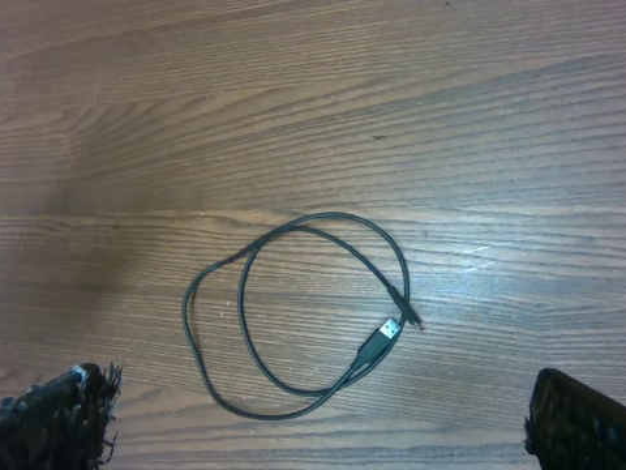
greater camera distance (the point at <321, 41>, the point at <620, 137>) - the point at <321, 41>
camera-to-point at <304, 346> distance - 351 mm
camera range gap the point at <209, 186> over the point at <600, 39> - 90 mm
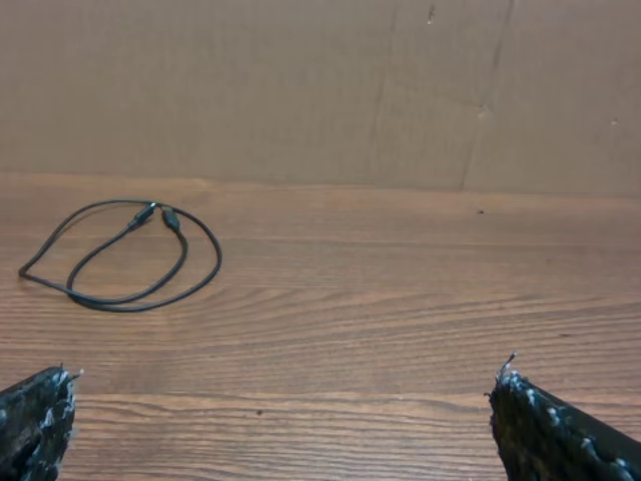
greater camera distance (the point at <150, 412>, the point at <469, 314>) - the point at <469, 314>
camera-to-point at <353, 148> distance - 612 mm
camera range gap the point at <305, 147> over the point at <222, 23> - 85 mm
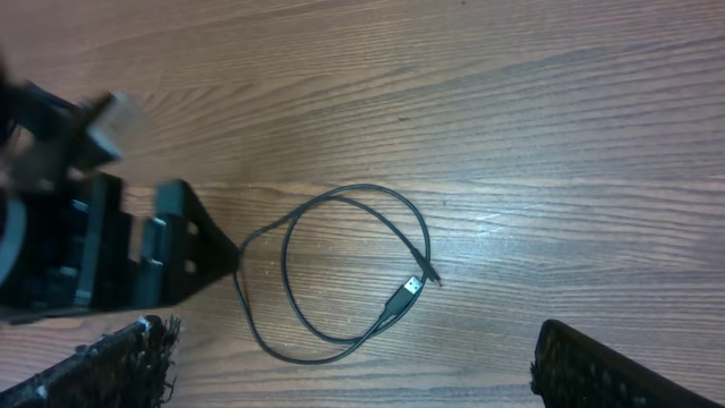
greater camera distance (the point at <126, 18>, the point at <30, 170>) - the point at <126, 18>
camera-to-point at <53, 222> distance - 172 mm
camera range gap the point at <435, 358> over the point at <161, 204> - 122 mm
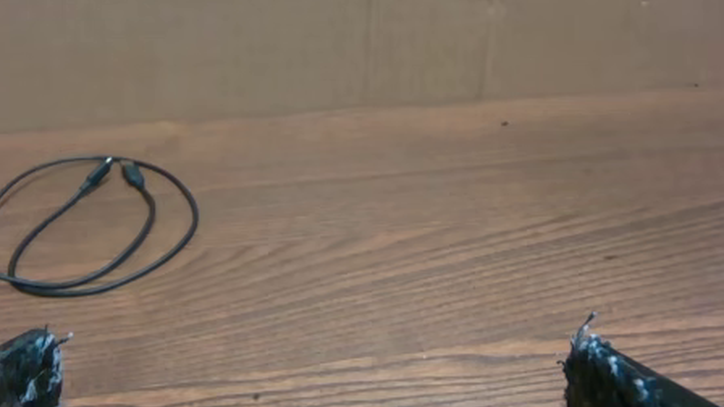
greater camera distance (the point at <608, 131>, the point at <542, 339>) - the point at <608, 131>
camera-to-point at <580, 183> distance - 495 mm
